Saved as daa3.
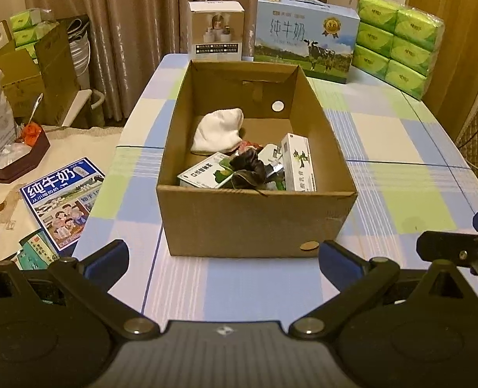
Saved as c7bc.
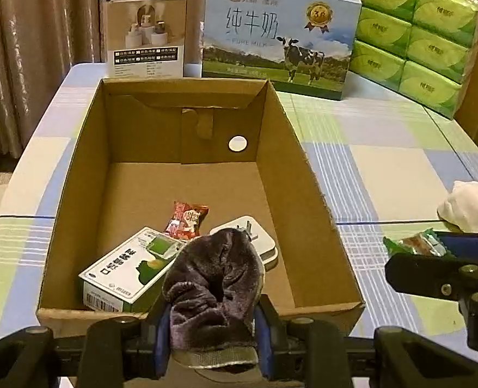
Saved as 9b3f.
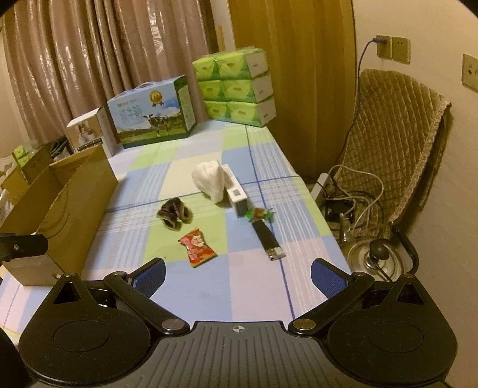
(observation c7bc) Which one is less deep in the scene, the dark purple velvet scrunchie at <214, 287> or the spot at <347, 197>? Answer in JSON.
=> {"estimate": "dark purple velvet scrunchie at <214, 287>"}
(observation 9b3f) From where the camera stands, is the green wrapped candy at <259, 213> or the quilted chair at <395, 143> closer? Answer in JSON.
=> {"estimate": "green wrapped candy"}
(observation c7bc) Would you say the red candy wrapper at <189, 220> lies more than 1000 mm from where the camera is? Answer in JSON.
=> {"estimate": false}
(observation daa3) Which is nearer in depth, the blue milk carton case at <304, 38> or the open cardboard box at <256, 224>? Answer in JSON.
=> {"estimate": "open cardboard box"}
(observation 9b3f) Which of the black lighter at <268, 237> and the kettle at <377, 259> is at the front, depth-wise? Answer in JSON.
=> {"estimate": "black lighter"}
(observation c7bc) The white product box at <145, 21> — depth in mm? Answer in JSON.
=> {"estimate_mm": 607}
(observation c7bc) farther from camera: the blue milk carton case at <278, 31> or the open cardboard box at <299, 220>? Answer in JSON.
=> {"estimate": "blue milk carton case"}
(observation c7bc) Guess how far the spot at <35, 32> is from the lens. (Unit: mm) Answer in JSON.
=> {"estimate_mm": 1385}
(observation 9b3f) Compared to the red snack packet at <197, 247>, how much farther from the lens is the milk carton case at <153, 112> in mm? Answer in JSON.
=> {"estimate_mm": 306}
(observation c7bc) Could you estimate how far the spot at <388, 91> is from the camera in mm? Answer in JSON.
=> {"estimate_mm": 818}
